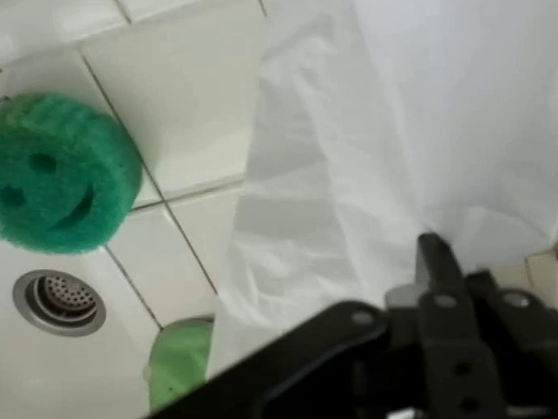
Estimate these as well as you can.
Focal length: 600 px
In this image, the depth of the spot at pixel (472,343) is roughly 10.3 cm.
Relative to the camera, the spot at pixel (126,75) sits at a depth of 36.5 cm.
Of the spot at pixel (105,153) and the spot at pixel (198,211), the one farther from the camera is the spot at pixel (198,211).
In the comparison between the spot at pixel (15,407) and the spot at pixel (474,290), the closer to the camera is the spot at pixel (474,290).
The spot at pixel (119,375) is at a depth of 81.2 cm.
